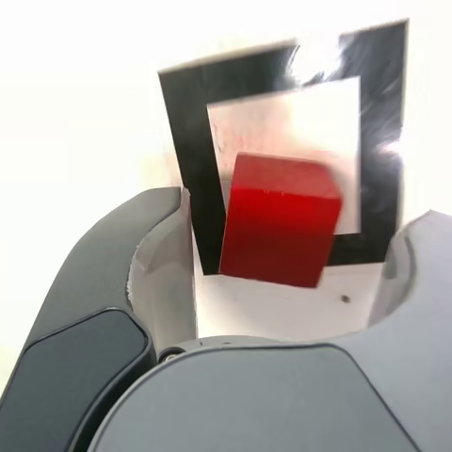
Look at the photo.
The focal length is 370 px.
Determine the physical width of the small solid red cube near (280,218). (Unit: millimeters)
Approx. 40 mm
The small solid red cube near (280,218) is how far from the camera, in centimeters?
Approx. 13.7 cm
